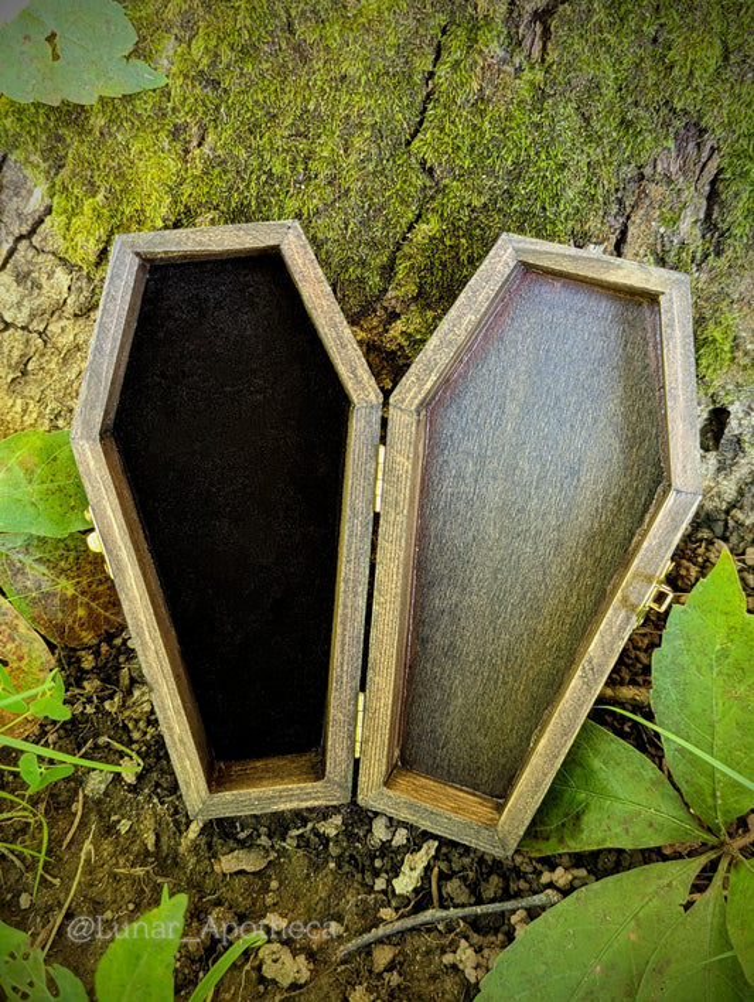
Prompt: Before the grasp: does the beveled wooden border at (402, 531) fit within a 200 millimetres grip aperture? Reply YES or NO.
Response: YES

Prompt: Does the wooden frame edge at (132, 537) fit in 200 millimetres of space side to side? Reply YES or NO.
Response: YES

Prompt: The open coffin box at (459, 520) is how far from the camera?
Response: 333 millimetres

Prompt: Width across the wood grain panel at (524, 517), please.
Response: 69 millimetres

Prompt: How far from the camera would you say the wood grain panel at (524, 517) is?
Response: 330 millimetres

